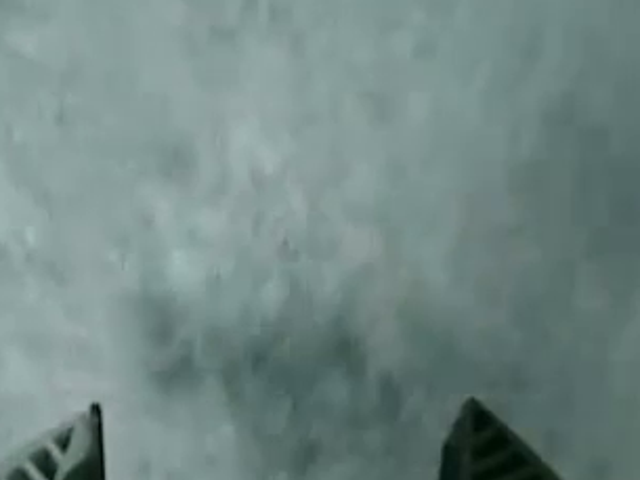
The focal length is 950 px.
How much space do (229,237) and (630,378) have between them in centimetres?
8.1

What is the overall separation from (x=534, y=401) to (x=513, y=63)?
6.1 centimetres

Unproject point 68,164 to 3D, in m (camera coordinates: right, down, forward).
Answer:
(-0.041, -0.013, 0.154)

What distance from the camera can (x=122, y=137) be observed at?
15.6cm

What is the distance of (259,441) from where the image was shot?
169mm

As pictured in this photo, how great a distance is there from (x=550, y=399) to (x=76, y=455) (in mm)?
101

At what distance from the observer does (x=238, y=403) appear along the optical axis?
167 mm

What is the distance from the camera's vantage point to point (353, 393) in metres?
0.172

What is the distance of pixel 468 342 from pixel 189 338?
5.1 centimetres

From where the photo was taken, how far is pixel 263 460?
6.67 inches

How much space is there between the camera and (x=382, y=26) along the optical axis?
0.550 ft

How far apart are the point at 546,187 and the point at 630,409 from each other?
0.151 ft

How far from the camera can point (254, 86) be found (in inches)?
6.38

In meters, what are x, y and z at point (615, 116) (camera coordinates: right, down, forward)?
(0.052, -0.022, 0.182)

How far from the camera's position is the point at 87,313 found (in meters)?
0.158

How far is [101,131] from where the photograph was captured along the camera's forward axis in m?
0.155

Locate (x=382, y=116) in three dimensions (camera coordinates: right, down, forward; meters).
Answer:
(0.010, -0.021, 0.169)

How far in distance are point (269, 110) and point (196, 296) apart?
0.111 ft
